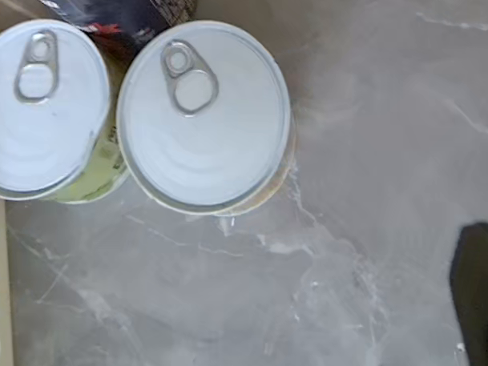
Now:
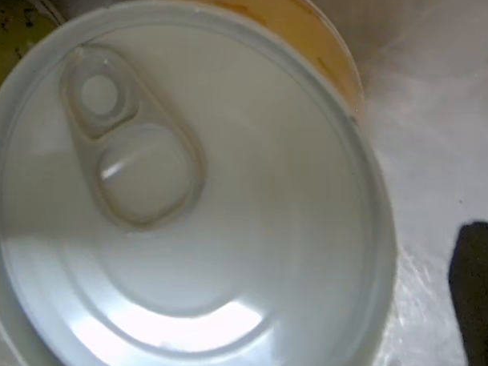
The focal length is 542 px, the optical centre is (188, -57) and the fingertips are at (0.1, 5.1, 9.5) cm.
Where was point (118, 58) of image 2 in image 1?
[187, 46]
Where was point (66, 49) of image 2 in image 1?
[166, 41]
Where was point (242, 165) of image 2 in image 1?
[232, 87]
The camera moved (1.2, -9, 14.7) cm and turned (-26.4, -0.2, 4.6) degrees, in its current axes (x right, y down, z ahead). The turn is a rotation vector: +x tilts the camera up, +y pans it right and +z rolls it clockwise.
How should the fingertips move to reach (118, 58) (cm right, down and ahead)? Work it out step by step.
Match in image 1: (187, 46)
Lens distortion: small
Corrected for the turn = (187, 46) rotated by (26.4, 0.2, -4.6) degrees = (187, -209)
Parallax in y = -209 − 58 = -267 px
Pixels from centre = -209 − (-57) = -152 px
Depth = (focal length × move down − pixels from centre × move ahead) ÷ parallax = (542 × (-9) − (-152) × 14.7) ÷ (-267) = (-4878 − (-2234.4)) ÷ (-267) = -2643.6 ÷ (-267) = 9.9 cm
Right of the camera = (x − centre x) × depth ÷ focal length = (118 − 188) × 9.9 ÷ 542 = -1.3 cm
Down from the camera = (y − centre y) × depth ÷ focal length = (58 − (-57)) × 9.9 ÷ 542 = 2.1 cm
From the fingertips = (right, down, depth) − fingertips = (-1.3, 2.1, 9.9) − (0.1, 5.1, 9.5) = (-1.4, -3.0, 0.4) cm
Between the fingers? no
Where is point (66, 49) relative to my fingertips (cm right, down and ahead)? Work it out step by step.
Match in image 1: (166, 41)
Lens distortion: small
Corrected for the turn = (166, 41) rotated by (26.4, 0.2, -4.6) degrees = (165, -212)
Parallax in y = -212 − 49 = -261 px
Pixels from centre = -212 − (-57) = -155 px
Depth = (focal length × move down − pixels from centre × move ahead) ÷ parallax = (542 × (-9) − (-155) × 14.7) ÷ (-261) = (-4878 − (-2278.5)) ÷ (-261) = -2599.5 ÷ (-261) = 10.0 cm
Right of the camera ≈ -2.2 cm
Down from the camera ≈ 1.8 cm
From the fingertips = (right, down, depth) − fingertips = (-2.2, 1.8, 10.0) − (0.1, 5.1, 9.5) = (-2.3, -3.3, 0.5) cm
Between the fingers? no
